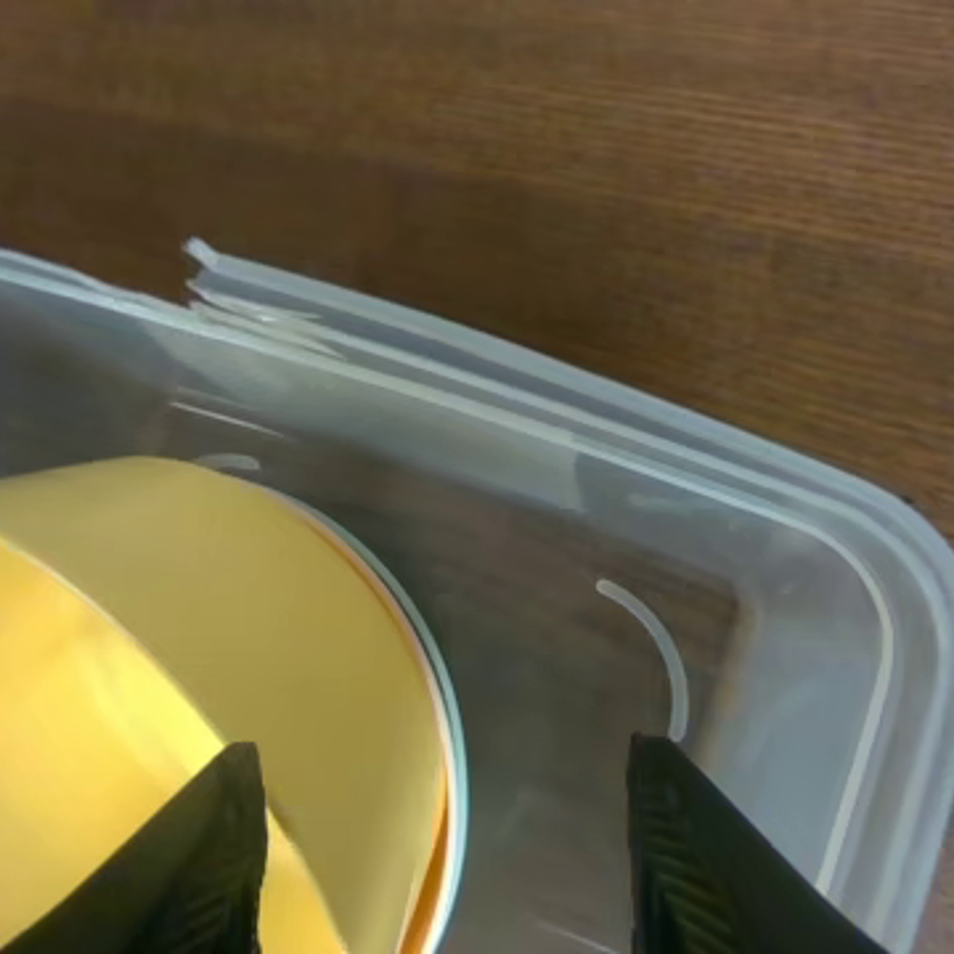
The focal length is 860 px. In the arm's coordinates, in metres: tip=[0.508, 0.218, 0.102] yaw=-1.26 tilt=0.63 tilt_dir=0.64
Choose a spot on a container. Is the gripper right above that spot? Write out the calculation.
Container: pixel (671, 581)
Going straight down, the gripper lands at: (534, 697)
Offset right in the picture ≈ 0.032 m
Offset up in the picture ≈ 0.027 m
Picture right, in the arm's axes = (cos(yaw), sin(yaw)) = (cos(-1.26), sin(-1.26)) = (0.306, -0.952)
Picture up, in the arm's axes = (-sin(yaw), cos(yaw)) = (0.952, 0.306)
Move = offset right × picture right + offset up × picture up = 0.032 × (0.306, -0.952) + 0.027 × (0.952, 0.306) = (0.035, -0.022) m
New position = tip + move = (0.508, 0.218) + (0.035, -0.022) = (0.543, 0.196) m
Length of the move = √(0.035² + (-0.022)²) = 0.041 m
Lined up (within 0.02 m)? 0.041 ≥ 0.02, so no
